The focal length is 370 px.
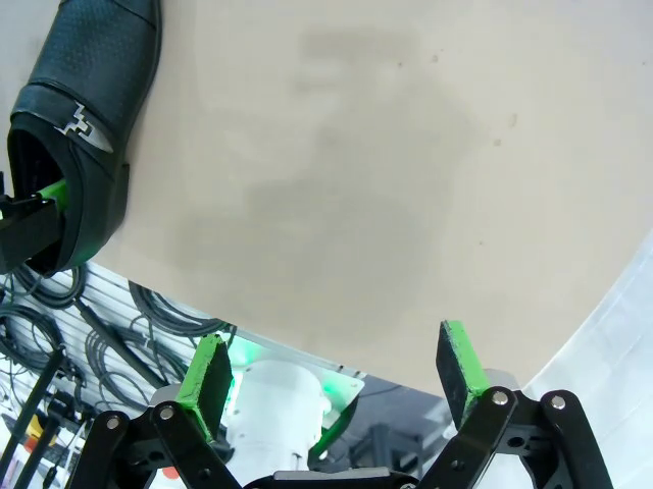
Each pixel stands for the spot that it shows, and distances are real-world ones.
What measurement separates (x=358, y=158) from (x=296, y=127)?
0.052 metres

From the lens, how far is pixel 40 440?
54.8 centimetres

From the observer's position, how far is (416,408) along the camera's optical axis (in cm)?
176.7

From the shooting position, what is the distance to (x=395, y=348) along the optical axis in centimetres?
36.2

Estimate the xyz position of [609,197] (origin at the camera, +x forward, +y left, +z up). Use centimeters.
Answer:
(27.5, -26.7, 5.4)

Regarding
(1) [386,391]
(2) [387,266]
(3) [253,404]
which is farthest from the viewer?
(1) [386,391]

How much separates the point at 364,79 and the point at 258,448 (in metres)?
0.434

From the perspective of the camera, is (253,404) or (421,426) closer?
(253,404)

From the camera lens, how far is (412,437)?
6.195 ft

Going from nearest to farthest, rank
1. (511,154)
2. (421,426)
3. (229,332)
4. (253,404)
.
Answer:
(511,154) < (253,404) < (229,332) < (421,426)

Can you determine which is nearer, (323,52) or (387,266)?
(323,52)

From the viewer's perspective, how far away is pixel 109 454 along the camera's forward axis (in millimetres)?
74

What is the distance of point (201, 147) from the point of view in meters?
0.270

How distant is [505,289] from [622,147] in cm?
18.3

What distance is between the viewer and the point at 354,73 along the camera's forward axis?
243 millimetres

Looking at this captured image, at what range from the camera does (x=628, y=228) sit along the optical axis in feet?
0.947

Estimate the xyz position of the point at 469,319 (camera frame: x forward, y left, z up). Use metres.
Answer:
(0.343, -0.140, -0.064)

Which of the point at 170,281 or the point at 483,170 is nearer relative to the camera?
the point at 483,170

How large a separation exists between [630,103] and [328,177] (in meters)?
0.288

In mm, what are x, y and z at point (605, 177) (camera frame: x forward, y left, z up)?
(266, -256, 70)

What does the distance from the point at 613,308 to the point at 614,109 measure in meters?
1.387

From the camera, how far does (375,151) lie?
0.270 m

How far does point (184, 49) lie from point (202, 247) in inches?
6.59
